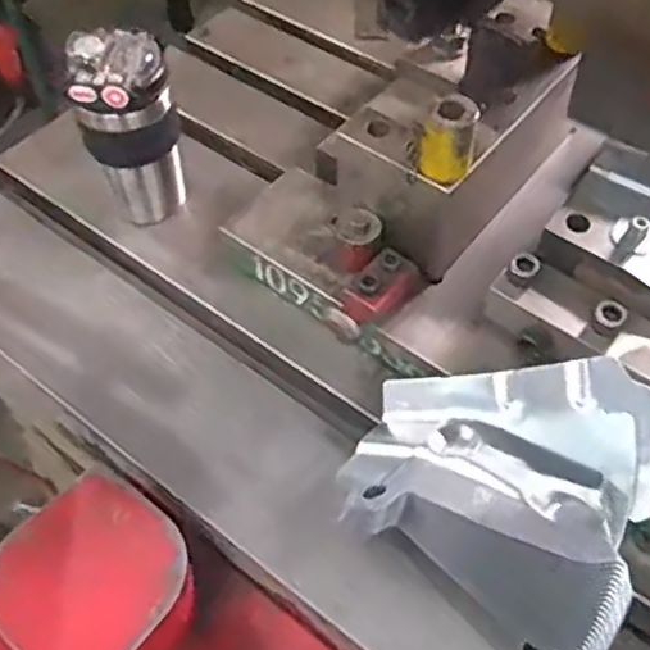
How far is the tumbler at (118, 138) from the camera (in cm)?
72.4
